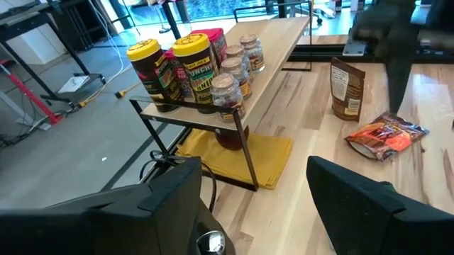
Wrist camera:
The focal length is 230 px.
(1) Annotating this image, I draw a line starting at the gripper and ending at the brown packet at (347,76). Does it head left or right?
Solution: right
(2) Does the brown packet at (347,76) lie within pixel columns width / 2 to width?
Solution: yes
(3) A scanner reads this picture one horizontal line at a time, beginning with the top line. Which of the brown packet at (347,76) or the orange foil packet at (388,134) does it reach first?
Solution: the brown packet
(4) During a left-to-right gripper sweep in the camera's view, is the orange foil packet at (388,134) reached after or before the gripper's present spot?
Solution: after
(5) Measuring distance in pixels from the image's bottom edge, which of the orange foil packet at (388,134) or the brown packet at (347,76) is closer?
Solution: the orange foil packet
